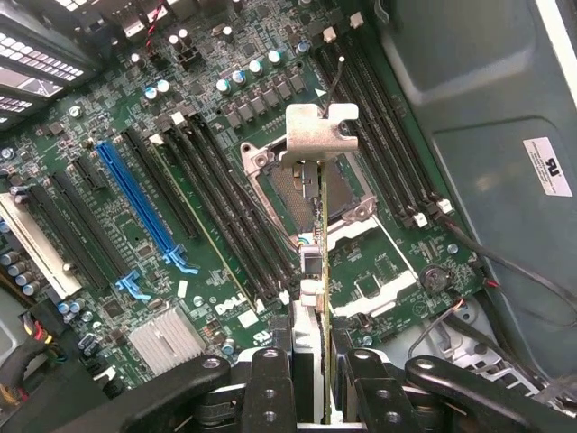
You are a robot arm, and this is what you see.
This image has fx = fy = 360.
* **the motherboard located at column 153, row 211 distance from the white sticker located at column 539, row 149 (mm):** 240
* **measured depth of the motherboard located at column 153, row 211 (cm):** 26.4
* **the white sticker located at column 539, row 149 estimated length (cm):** 3.0
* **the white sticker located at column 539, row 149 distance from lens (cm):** 16.2
